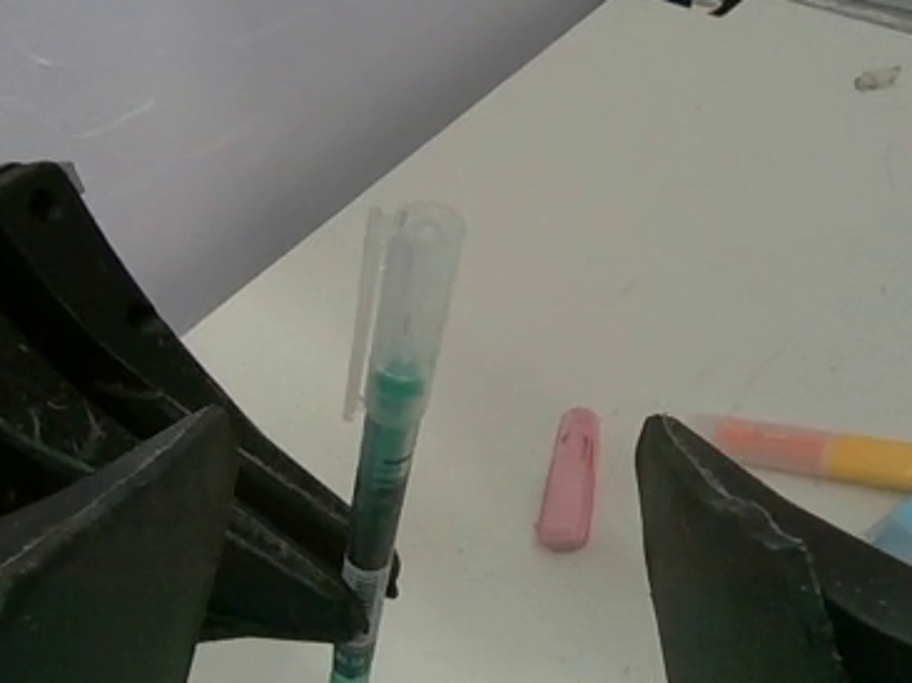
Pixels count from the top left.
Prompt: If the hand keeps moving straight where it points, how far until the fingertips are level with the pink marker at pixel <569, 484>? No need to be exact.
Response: 18 cm ahead.

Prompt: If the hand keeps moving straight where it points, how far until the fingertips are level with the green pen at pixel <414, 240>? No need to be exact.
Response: 2 cm ahead.

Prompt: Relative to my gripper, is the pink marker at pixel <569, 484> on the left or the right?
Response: I'm going with right.

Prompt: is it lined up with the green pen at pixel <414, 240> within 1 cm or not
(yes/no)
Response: no

